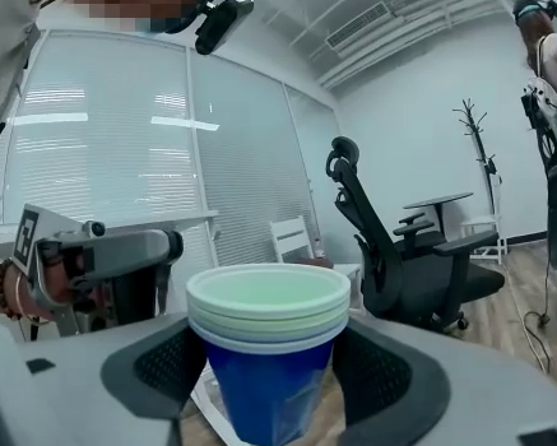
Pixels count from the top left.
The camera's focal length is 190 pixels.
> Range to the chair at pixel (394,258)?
Approx. 0.642 m
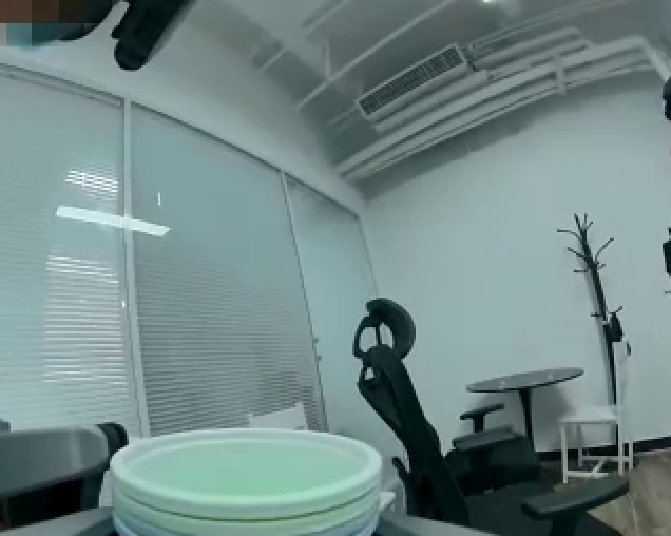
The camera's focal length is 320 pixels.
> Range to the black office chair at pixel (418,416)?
Approx. 0.622 m
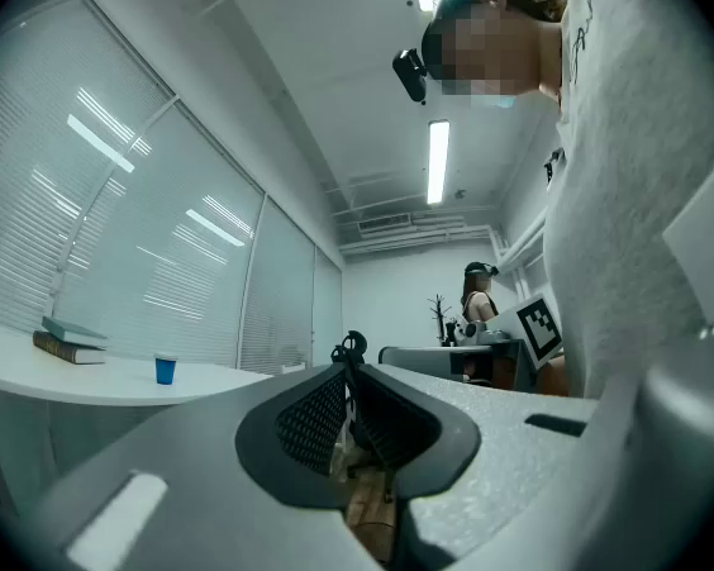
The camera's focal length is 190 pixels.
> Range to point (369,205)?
Approx. 2.871 m
